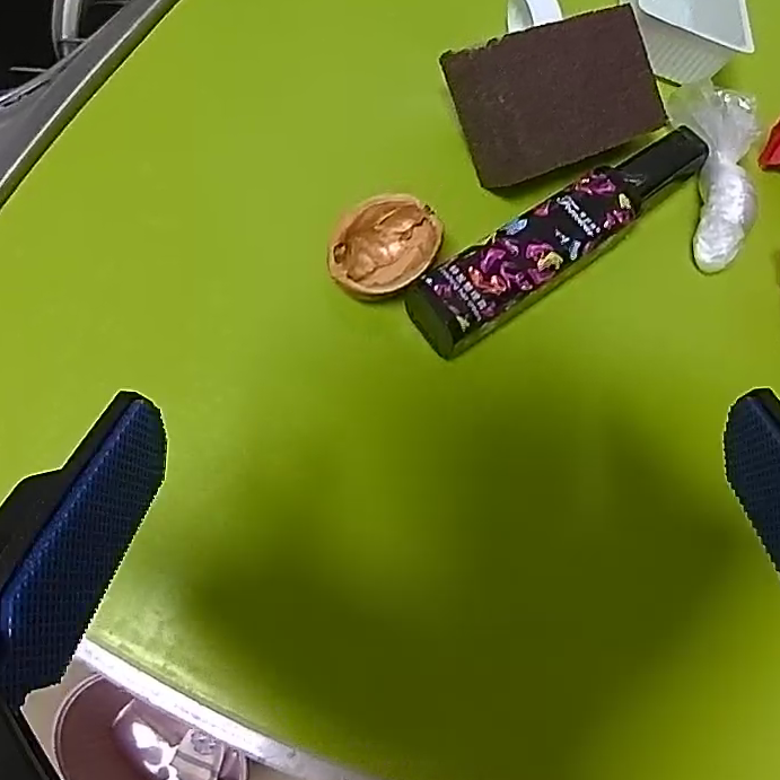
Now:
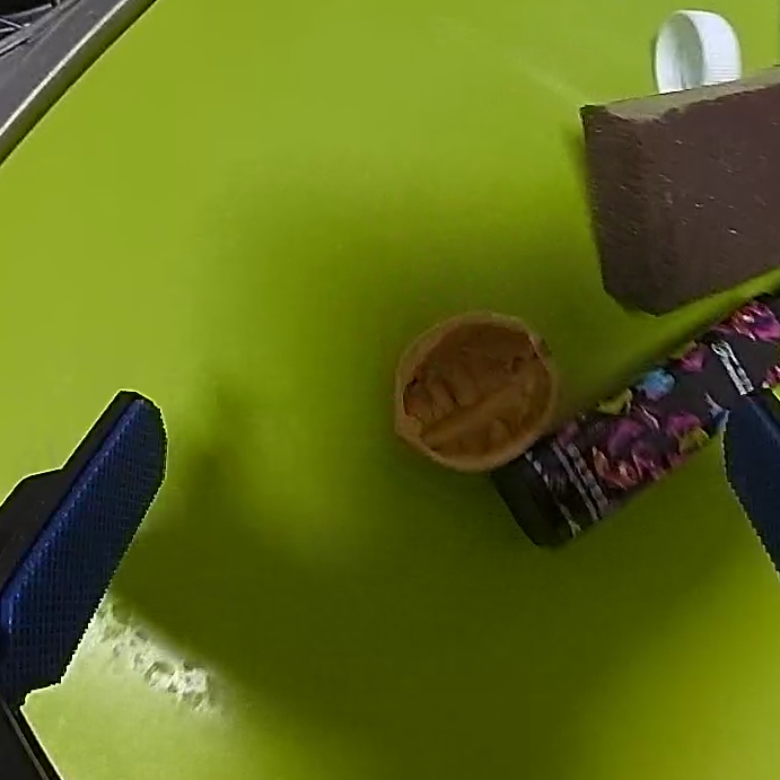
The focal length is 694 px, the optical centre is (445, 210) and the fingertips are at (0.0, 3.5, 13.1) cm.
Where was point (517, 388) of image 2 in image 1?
[415, 240]
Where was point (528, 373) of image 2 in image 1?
[422, 230]
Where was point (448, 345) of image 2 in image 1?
[363, 219]
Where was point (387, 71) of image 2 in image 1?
[312, 64]
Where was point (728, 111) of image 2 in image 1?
[539, 38]
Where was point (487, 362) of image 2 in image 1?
[390, 226]
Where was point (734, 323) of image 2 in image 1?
[575, 184]
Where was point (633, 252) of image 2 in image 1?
[486, 143]
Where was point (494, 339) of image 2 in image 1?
[396, 212]
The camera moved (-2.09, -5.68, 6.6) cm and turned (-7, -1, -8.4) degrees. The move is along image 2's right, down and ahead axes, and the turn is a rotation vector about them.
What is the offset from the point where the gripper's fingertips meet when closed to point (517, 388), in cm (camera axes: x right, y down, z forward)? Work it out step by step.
Same point in image 1: (415, 240)
Lens distortion: small
Corrected for the turn = (415, 240) rotated by (7, 1, 8.4) degrees = (429, 152)
Shift in y = 152 - 388 = -236 px
Pixels from centre = 152 - 210 = -58 px
Depth = (focal length × move down - pixels from centre × move ahead) / shift = (694 × (-5.68) - (-58) × 6.6) / (-236) = (-3941.92 - (-382.8)) / (-236) = -3559.12 / (-236) = 15.1 cm
Right of the camera = (x - centre x) × depth / focal length = (517 - 445) × 15.1 / 694 = 1.6 cm
Down from the camera = (y - centre y) × depth / focal length = (388 - 210) × 15.1 / 694 = 3.9 cm
From the fingertips = (right, down, depth) - fingertips = (1.6, 3.9, 15.1) - (0.0, 3.5, 13.1) = (1.6, 0.4, 2.0) cm
Between the fingers? no
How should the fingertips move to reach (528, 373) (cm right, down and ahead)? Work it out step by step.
Same point in image 1: (422, 230)
Lens distortion: small
Corrected for the turn = (422, 230) rotated by (7, 1, 8.4) degrees = (438, 143)
Shift in y = 143 - 373 = -230 px
Pixels from centre = 143 - 210 = -67 px
Depth = (focal length × move down - pixels from centre × move ahead) / shift = (694 × (-5.68) - (-67) × 6.6) / (-230) = (-3941.92 - (-442.2)) / (-230) = -3499.72 / (-230) = 15.2 cm
Right of the camera ≈ 1.9 cm
Down from the camera ≈ 3.7 cm
From the fingertips = (right, down, depth) - fingertips = (1.9, 3.7, 15.2) - (0.0, 3.5, 13.1) = (1.9, 0.2, 2.1) cm
Between the fingers? no
